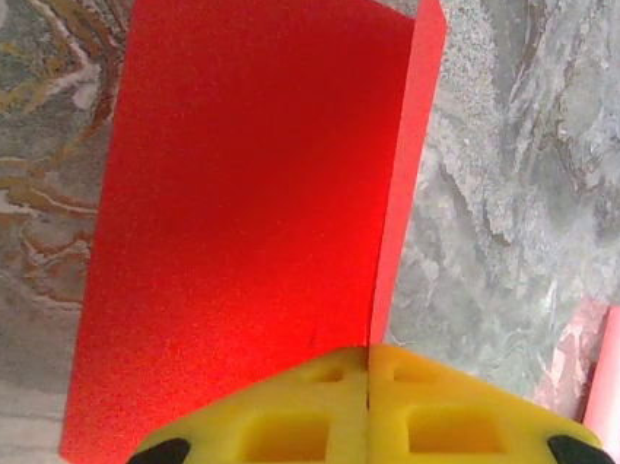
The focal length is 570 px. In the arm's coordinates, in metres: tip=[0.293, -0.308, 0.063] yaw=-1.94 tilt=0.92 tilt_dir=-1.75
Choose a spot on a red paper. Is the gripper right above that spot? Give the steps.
Red paper: at (274, 101)
Going straight down, the gripper lands at: (224, 307)
Offset right in the picture ≈ 0.016 m
Offset up in the picture ≈ 0.038 m
Picture right, in the arm's axes = (cos(yaw), sin(yaw)) = (cos(-1.94), sin(-1.94)) = (-0.361, -0.933)
Picture up, in the arm's axes = (-sin(yaw), cos(yaw)) = (0.933, -0.361)
Move = offset right · picture right + offset up · picture up = 0.016 · (-0.361, -0.933) + 0.038 · (0.933, -0.361) = (0.030, -0.029) m
New position = tip + move = (0.293, -0.308) + (0.030, -0.029) = (0.323, -0.337) m
Length of the move = √(0.030² + (-0.029)²) = 0.042 m
Lined up (within 0.02 m)? 0.042 ≥ 0.02, so no
